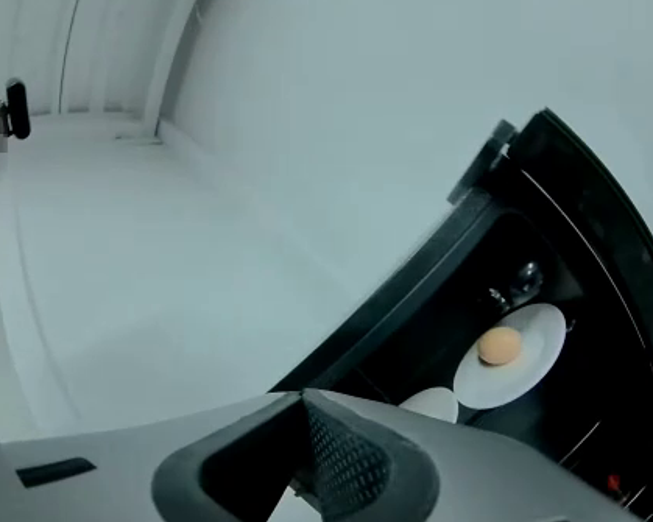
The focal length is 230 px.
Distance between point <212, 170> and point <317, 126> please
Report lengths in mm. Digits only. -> 654
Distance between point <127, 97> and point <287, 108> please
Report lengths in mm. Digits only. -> 1237
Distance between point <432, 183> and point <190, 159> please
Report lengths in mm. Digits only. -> 1305
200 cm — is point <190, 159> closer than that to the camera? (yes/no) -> Yes.
